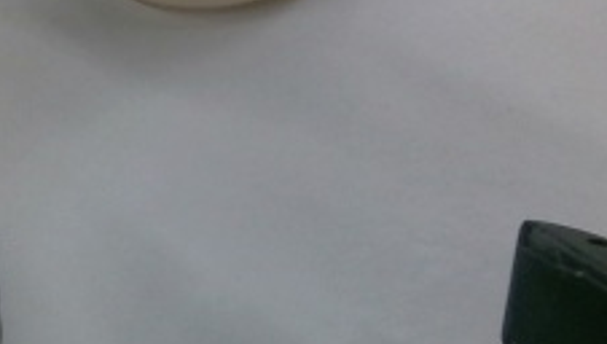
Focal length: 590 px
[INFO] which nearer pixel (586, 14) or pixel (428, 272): pixel (428, 272)
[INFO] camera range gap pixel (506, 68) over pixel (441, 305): 0.046 metres
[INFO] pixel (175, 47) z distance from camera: 0.186 metres
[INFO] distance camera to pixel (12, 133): 0.162 metres
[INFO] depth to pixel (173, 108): 0.170 metres
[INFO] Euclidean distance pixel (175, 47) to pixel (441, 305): 0.112 metres
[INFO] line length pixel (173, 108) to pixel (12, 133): 0.049 metres
